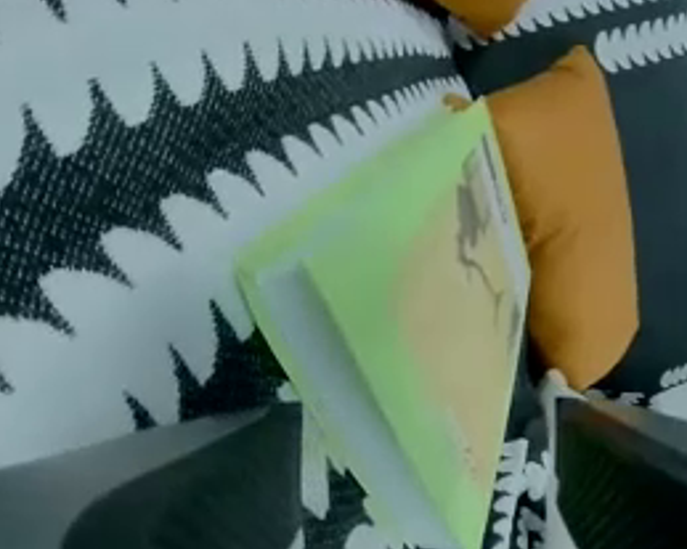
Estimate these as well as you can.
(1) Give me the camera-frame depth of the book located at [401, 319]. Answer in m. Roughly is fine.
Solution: 0.13
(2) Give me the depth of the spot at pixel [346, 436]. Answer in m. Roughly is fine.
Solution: 0.12
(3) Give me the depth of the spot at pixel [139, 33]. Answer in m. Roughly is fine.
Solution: 0.09
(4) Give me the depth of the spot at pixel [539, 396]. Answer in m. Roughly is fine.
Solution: 0.38
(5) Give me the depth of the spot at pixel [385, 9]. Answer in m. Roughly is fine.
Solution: 0.22
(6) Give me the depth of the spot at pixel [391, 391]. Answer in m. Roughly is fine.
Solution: 0.12
